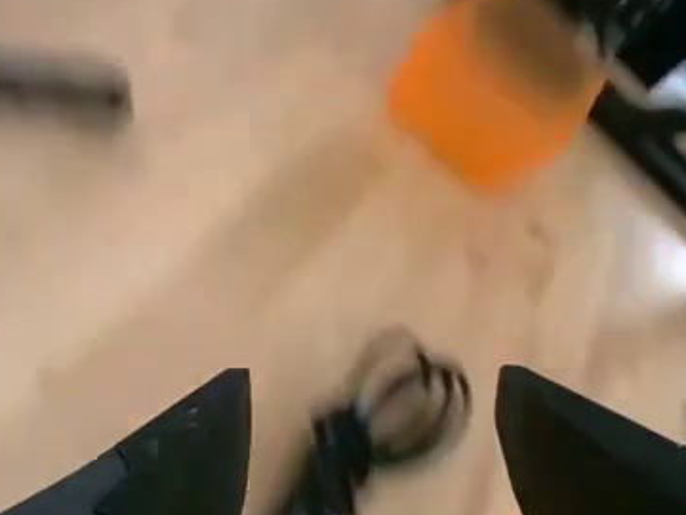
Taking 20 centimeters as the threshold, is the spot at pixel x=208, y=2 beyond it from the camera?
Answer: yep
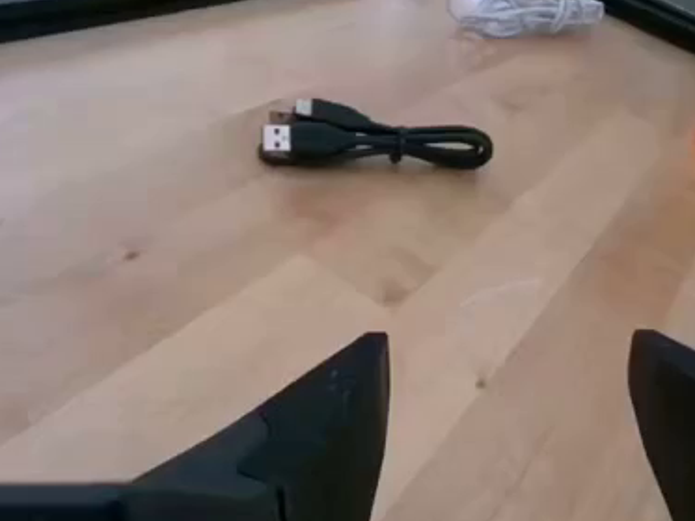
Taking 79 centimeters as the threshold, is the spot at pixel x=505, y=58 beyond it from the camera?
Answer: nope
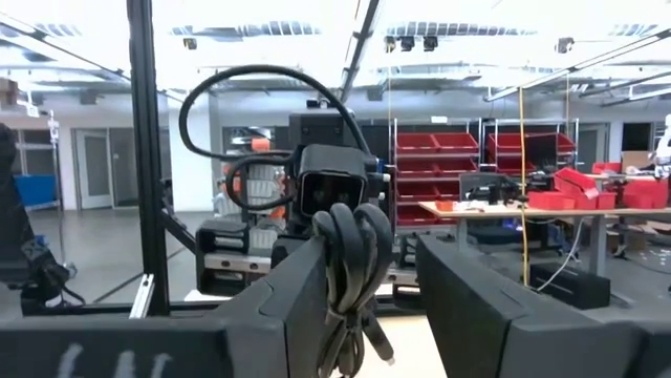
Taking 110 centimeters as the threshold, is the spot at pixel x=94, y=315 beyond it from the camera?
Answer: nope
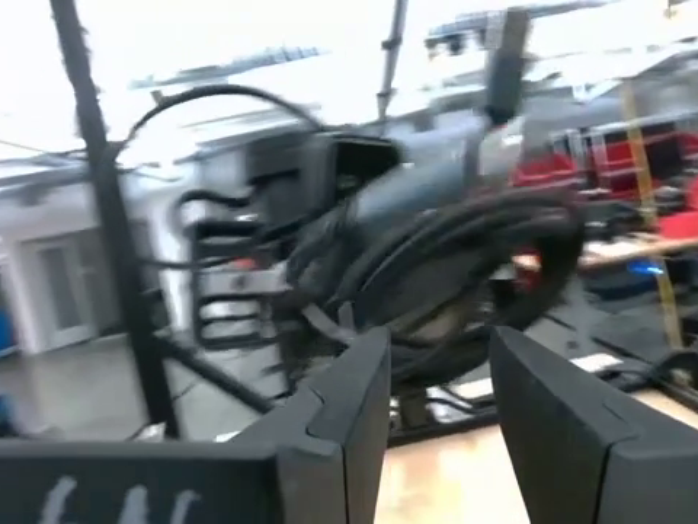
Taking 700 centimeters as the threshold, is the spot at pixel x=242, y=47 beyond it from the camera?
Answer: nope
